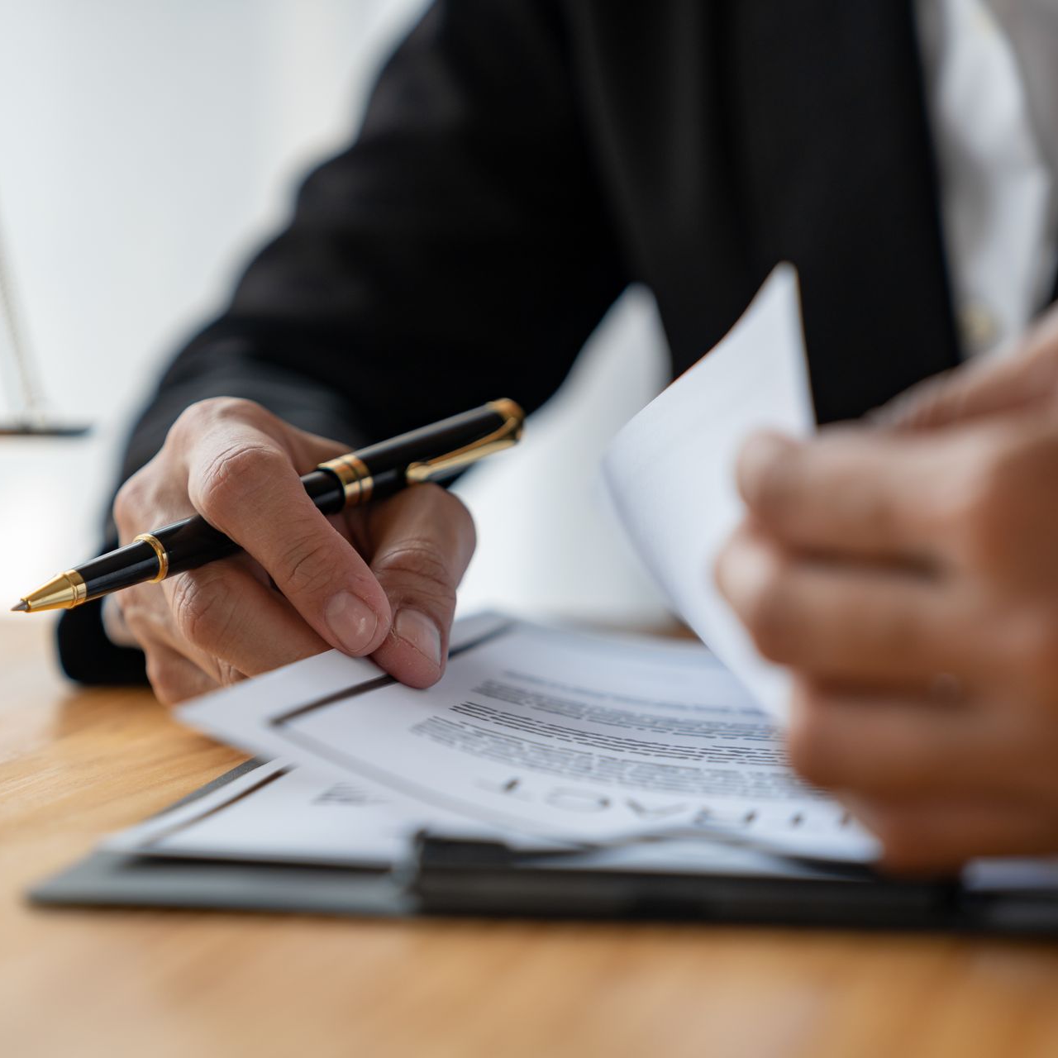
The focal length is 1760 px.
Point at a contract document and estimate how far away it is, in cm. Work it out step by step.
Pixel: (546, 740)
Edge pixels: (179, 711), (869, 840)
Size in pixels = sqrt((869 - 179)**2 + (840 - 711)**2) = 702 px
True size ~ 15.1 cm
Depth = focal length * true size / size in pixels = 1760 * 15.1 / 702 = 37.9 cm
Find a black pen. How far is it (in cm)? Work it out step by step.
Pixel: (322, 490)
Edge pixels: (17, 609), (522, 414)
Size in pixels = sqrt((522 - 17)**2 + (609 - 414)**2) = 541 px
True size ~ 15.0 cm
Depth = focal length * true size / size in pixels = 1760 * 15.0 / 541 = 48.8 cm
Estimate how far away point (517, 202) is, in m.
0.824
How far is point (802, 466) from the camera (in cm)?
32.0
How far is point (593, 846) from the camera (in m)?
0.330
